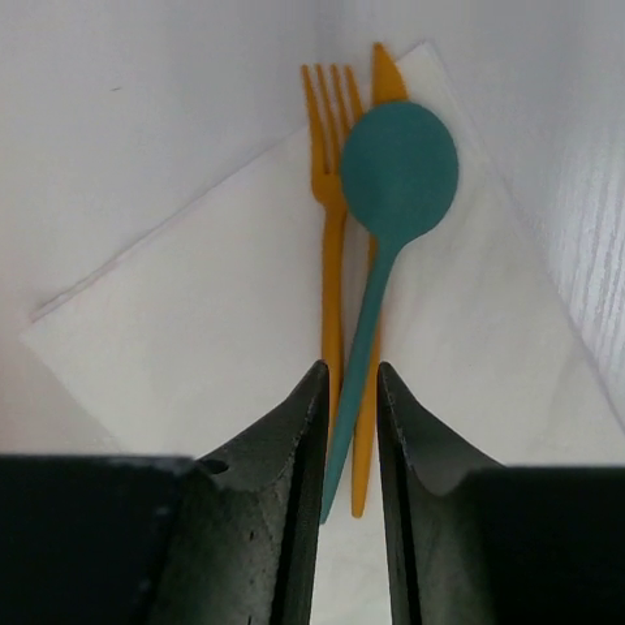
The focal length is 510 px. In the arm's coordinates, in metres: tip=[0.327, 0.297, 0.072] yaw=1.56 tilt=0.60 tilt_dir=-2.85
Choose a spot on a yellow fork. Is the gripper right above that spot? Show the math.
Yellow fork: at (326, 137)
Where the gripper would land: (378, 325)
Offset right in the image ~ -0.021 m
Offset up in the image ~ 0.067 m
Image right, in the arm's axes = (cos(yaw), sin(yaw)) = (cos(1.56), sin(1.56)) = (0.011, 1.000)
Image up, in the arm's axes = (-sin(yaw), cos(yaw)) = (-1.000, 0.011)
Move = offset right * image right + offset up * image up = -0.021 * (0.011, 1.000) + 0.067 * (-1.000, 0.011) = (-0.067, -0.020) m
Goal = tip + move = (0.327, 0.297) + (-0.067, -0.020) = (0.260, 0.277) m
Distance to move = sqrt((-0.067)**2 + (-0.020)**2) = 0.070 m
Lined up (within 0.02 m)? 0.070 >= 0.02, so no
